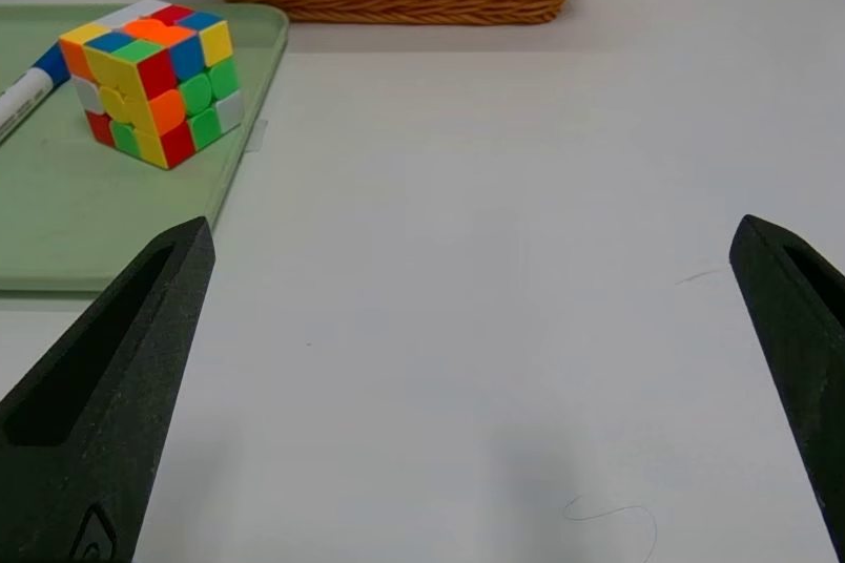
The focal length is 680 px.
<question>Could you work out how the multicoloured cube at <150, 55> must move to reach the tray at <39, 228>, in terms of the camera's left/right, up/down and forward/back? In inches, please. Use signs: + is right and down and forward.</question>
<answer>(-1.9, 2.9, 0.1)</answer>
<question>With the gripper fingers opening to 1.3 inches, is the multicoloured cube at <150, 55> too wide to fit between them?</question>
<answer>yes</answer>
